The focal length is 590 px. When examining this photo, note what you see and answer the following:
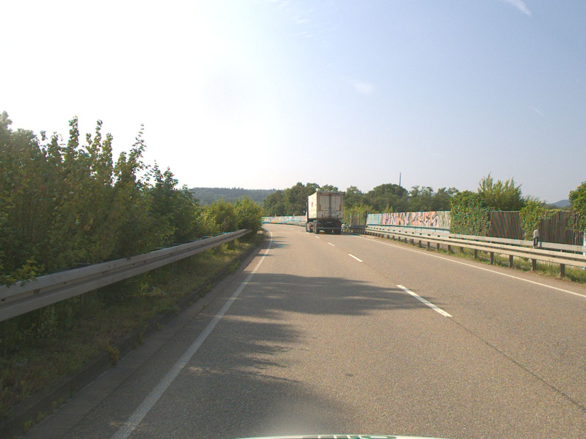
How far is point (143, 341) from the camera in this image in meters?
7.23

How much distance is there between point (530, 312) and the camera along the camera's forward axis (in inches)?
392

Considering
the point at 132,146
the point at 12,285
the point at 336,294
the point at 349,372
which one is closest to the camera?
the point at 12,285

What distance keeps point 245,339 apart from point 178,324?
1541 millimetres

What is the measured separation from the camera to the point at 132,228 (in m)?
8.46

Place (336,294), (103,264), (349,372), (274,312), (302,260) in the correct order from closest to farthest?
(349,372), (103,264), (274,312), (336,294), (302,260)

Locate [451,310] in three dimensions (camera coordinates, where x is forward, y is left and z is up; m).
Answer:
(10.12, -2.73, -1.49)

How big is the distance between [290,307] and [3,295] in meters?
5.87

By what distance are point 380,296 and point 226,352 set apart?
563 centimetres

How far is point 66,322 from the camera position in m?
6.87

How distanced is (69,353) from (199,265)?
991cm

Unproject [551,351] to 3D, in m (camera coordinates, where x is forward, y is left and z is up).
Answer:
(6.92, -3.07, -1.50)

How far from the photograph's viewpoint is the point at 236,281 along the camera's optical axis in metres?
14.7

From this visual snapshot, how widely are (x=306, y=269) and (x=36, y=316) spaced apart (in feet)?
40.7

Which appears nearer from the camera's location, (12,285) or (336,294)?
(12,285)

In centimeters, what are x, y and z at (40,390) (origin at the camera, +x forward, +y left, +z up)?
(481, 201, -130)

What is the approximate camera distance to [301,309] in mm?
10103

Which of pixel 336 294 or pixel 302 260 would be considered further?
pixel 302 260

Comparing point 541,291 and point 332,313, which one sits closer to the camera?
point 332,313

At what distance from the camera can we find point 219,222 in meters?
24.9

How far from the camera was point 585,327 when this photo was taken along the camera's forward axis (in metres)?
8.57

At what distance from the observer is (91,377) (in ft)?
18.2

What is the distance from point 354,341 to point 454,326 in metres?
1.87
